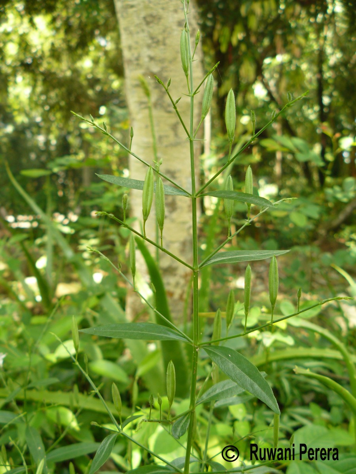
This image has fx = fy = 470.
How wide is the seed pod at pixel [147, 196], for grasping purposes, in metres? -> 0.003 m
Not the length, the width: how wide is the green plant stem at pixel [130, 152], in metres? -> 0.001 m
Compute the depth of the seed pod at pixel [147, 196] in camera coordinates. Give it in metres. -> 0.150 m
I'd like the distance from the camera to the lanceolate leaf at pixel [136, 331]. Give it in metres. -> 0.159 m
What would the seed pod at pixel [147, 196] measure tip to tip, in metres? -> 0.023 m
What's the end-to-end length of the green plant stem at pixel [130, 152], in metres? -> 0.049 m
